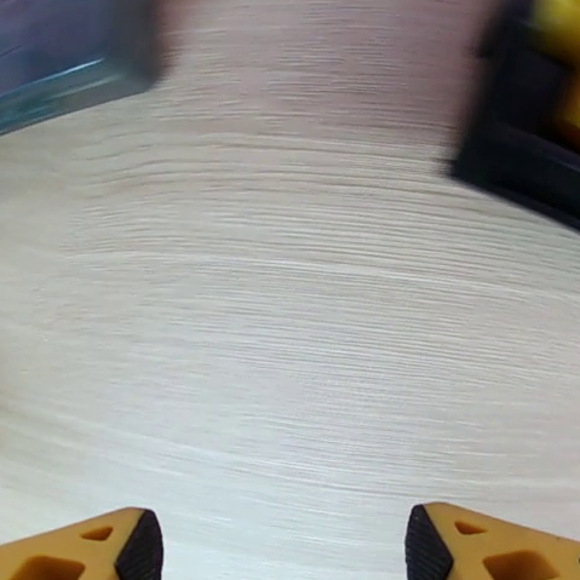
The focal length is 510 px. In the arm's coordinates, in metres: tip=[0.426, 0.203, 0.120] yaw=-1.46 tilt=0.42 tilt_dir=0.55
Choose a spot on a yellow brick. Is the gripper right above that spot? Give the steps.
Yellow brick: pixel (570, 6)
Spot straight below the gripper: (334, 377)
Error right in the image: about 0.092 m
Error up in the image: about 0.143 m
Image right, in the arm's axes = (cos(yaw), sin(yaw)) = (cos(-1.46), sin(-1.46)) = (0.111, -0.994)
Image up, in the arm's axes = (-sin(yaw), cos(yaw)) = (0.994, 0.111)
Move = error right * image right + error up * image up = 0.092 * (0.111, -0.994) + 0.143 * (0.994, 0.111) = (0.152, -0.076) m
Goal = tip + move = (0.426, 0.203) + (0.152, -0.076) = (0.578, 0.127) m
Distance to move = sqrt(0.152^2 + (-0.076)^2) = 0.170 m
Lined up (within 0.02 m)? 0.170 >= 0.02, so no
